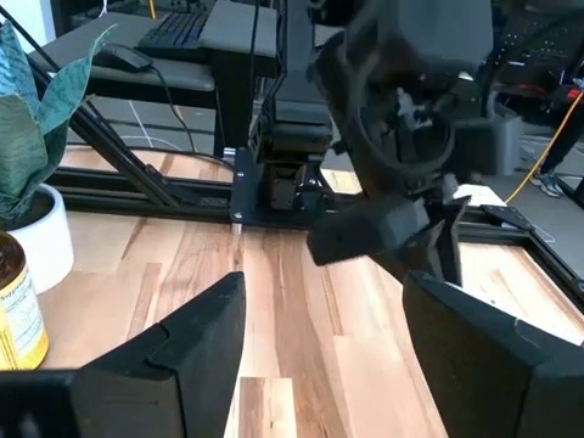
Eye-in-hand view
From where this photo was taken, how far away is the spot at pixel (6, 360)?
264 mm.
distance camera the spot at pixel (396, 385)
339 mm.
Which is closer: the spot at pixel (458, 357), the spot at pixel (89, 108)?
The spot at pixel (458, 357).
Say how far the spot at pixel (396, 385) is from the spot at pixel (6, 360).
297 mm.
Less than 5100 mm from the camera: is that where the spot at pixel (529, 217) is?
Yep.
From the camera's viewpoint, is the spot at pixel (303, 381) closer in than the spot at pixel (451, 273)?
Nope.
Could you work out the distance between the spot at pixel (458, 357) and the spot at pixel (303, 381)?
274 mm.
